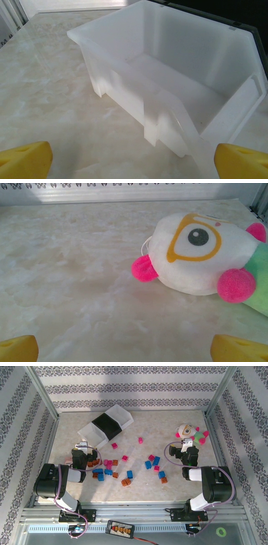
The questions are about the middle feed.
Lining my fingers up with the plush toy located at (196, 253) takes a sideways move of 0.07 metres to the right.
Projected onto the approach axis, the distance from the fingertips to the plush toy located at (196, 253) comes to 0.10 metres.
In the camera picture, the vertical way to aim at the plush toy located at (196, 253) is up.
